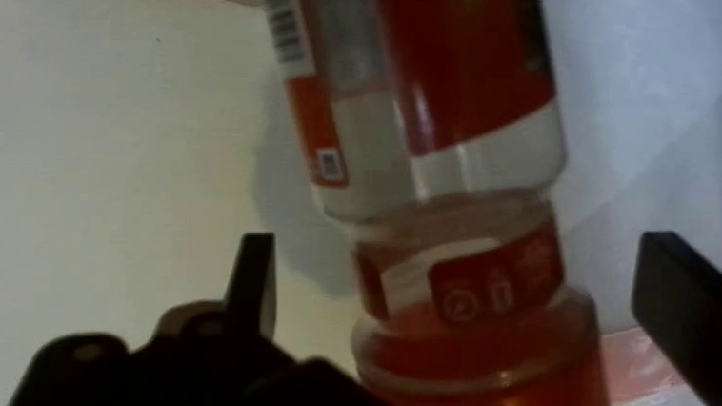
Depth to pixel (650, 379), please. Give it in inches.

10.8 inches

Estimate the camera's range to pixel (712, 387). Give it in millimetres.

139 millimetres

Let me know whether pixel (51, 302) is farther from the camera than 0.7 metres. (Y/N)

N

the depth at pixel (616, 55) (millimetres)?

253 millimetres

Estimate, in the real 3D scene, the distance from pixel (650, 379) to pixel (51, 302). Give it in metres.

0.432 metres

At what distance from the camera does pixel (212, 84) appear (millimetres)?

480 millimetres

